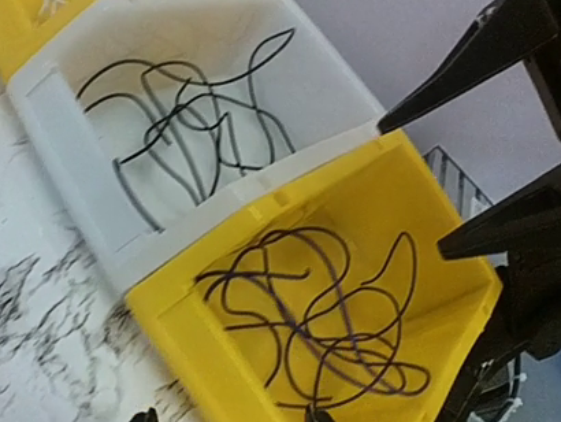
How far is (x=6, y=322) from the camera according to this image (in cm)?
17.2

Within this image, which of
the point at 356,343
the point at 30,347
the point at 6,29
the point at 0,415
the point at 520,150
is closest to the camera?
the point at 0,415

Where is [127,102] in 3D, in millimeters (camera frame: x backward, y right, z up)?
(-259, -90, 65)

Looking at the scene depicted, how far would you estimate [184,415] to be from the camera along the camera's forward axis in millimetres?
199

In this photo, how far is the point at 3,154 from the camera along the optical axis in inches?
8.10

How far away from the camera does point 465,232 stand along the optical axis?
182mm

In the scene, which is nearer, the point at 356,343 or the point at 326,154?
the point at 326,154

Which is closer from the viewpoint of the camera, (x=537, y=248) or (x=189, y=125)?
(x=537, y=248)

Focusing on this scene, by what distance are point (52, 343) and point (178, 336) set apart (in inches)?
2.33

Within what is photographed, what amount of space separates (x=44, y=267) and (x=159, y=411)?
0.085 m

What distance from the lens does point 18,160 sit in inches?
8.23

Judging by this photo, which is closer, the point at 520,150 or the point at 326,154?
the point at 326,154

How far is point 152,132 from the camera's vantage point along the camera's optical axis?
0.859 ft

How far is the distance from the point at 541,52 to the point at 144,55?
19.9cm

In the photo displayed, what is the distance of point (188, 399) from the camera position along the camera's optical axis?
204 mm

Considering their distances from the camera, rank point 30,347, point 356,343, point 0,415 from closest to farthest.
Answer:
point 0,415
point 30,347
point 356,343

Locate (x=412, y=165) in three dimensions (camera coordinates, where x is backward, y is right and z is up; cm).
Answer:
(-26.5, 7.8, 2.6)

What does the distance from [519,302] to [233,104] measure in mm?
226

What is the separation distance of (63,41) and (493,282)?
0.874 feet

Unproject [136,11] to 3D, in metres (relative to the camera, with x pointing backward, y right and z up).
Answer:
(-0.201, -0.068, 0.096)

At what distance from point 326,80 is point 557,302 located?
0.194 metres

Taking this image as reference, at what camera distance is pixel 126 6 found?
195mm

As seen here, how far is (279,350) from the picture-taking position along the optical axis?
241 millimetres
